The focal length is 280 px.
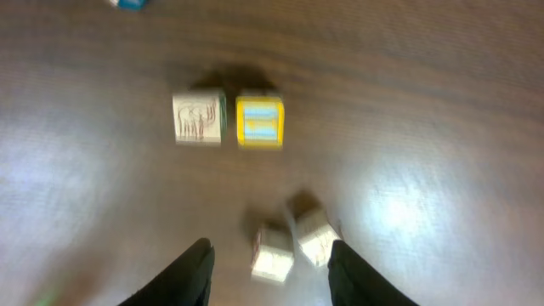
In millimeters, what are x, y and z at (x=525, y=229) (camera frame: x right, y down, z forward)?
(233, 71, 248)

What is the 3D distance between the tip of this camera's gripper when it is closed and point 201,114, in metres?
0.112

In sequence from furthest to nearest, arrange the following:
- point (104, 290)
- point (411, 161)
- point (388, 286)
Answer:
point (104, 290), point (411, 161), point (388, 286)

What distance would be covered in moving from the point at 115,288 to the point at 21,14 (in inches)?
9.94

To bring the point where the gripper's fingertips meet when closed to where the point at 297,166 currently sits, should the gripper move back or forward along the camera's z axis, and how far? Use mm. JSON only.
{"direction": "forward", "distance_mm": 131}

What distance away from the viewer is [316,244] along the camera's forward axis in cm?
21.9

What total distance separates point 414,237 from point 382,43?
0.175 m

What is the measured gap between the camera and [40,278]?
0.276m

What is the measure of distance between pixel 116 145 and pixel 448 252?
1.021ft

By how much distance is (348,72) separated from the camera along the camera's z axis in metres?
0.197

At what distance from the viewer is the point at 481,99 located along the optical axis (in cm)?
20.4

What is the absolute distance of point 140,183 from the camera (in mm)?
233

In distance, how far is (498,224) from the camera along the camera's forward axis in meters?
0.247

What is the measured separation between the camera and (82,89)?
0.666 ft

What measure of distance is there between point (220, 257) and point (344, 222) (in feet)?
0.400

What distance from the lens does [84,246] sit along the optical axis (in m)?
0.260

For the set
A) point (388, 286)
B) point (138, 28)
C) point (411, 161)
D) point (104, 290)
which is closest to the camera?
point (388, 286)

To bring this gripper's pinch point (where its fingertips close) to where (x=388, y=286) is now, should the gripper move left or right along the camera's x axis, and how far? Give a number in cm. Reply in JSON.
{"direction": "right", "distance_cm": 2.8}

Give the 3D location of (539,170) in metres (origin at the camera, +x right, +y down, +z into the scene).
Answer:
(0.222, 0.015, 0.226)

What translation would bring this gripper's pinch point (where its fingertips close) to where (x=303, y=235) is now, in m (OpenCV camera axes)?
(0.029, 0.034, 0.133)

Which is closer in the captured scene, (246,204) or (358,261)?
(358,261)

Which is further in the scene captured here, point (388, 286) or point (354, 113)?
point (354, 113)

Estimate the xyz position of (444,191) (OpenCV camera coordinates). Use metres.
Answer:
(0.149, 0.034, 0.234)

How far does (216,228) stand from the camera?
251 mm

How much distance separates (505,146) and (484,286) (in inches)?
6.03

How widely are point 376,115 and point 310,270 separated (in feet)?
0.530
